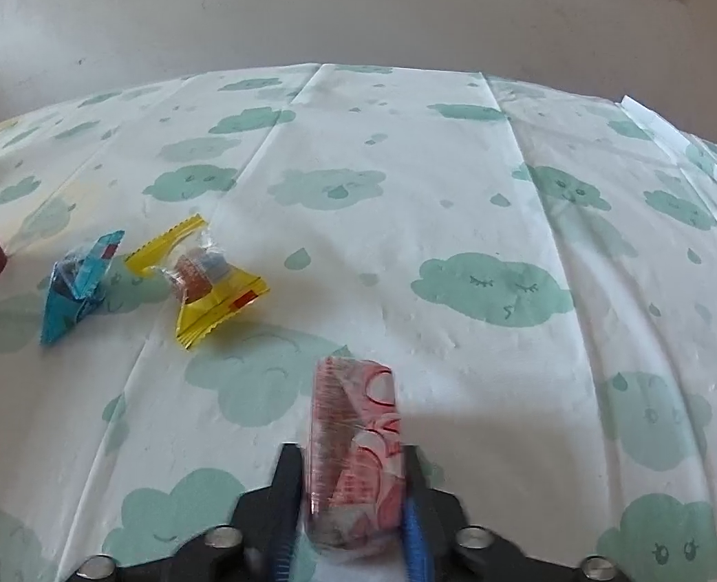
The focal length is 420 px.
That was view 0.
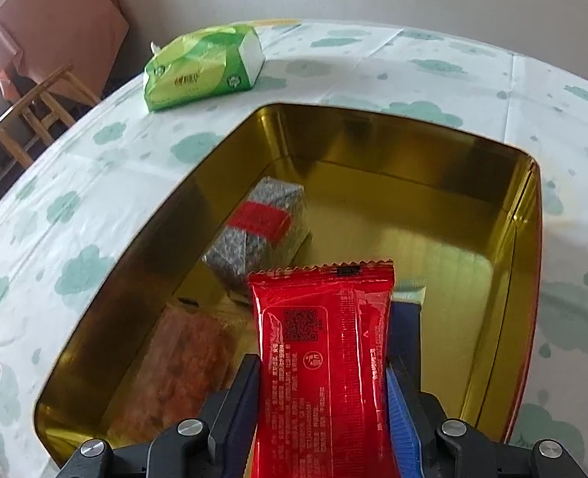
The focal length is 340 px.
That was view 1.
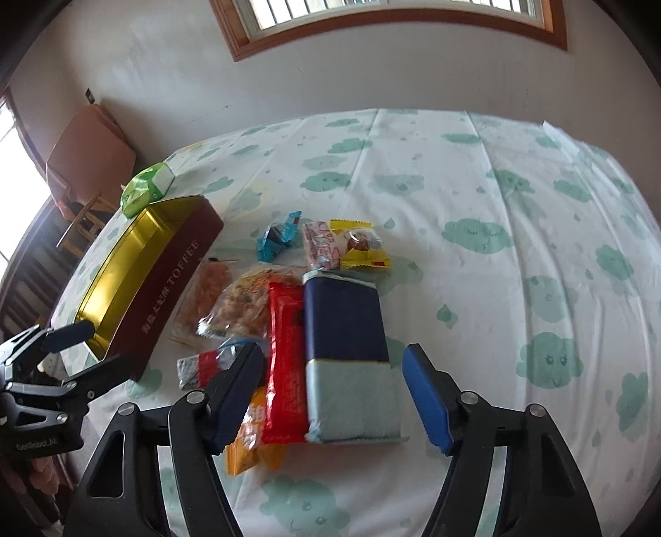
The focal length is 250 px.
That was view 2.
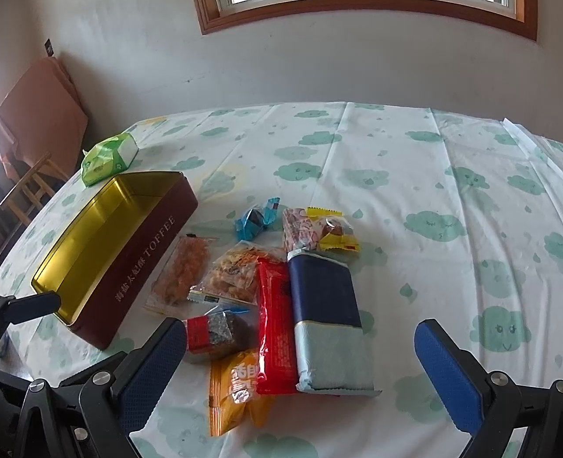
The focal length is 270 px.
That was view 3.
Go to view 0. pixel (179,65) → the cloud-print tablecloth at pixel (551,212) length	121.9 cm.
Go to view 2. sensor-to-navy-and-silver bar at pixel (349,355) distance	14.7 cm.
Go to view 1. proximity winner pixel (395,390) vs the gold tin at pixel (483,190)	Pixel (395,390).
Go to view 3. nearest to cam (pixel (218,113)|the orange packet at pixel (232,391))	The orange packet at pixel (232,391).
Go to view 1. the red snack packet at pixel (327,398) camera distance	10.2 cm.
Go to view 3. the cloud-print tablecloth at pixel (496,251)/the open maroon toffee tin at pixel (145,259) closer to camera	The cloud-print tablecloth.
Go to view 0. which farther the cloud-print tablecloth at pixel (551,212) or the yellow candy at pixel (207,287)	The cloud-print tablecloth.
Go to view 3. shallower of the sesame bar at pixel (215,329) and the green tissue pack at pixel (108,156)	The sesame bar.
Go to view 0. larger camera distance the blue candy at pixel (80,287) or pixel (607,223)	Pixel (607,223).
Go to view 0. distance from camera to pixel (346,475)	9.3 cm.
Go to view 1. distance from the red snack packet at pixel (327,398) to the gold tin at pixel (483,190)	15.4 cm.
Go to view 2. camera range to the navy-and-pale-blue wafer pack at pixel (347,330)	15.6 cm.
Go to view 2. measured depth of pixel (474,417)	6.1 cm.
